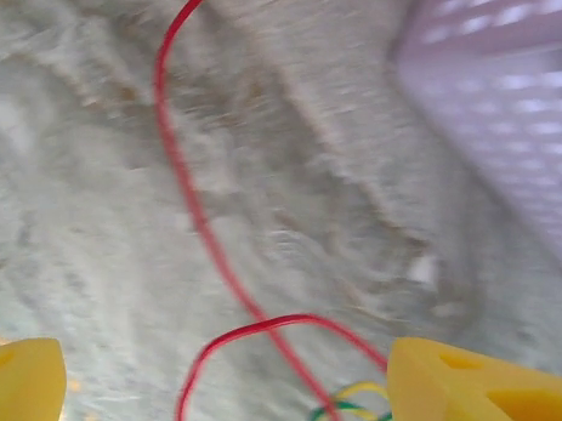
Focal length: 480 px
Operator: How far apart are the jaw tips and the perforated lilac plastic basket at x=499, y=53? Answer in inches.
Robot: The gap from the gripper tips to the perforated lilac plastic basket at x=499, y=53 is around 5.7 inches.
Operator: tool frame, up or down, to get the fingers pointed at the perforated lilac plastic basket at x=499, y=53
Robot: For pointing at the perforated lilac plastic basket at x=499, y=53, the required vertical shift in the tool frame is up.
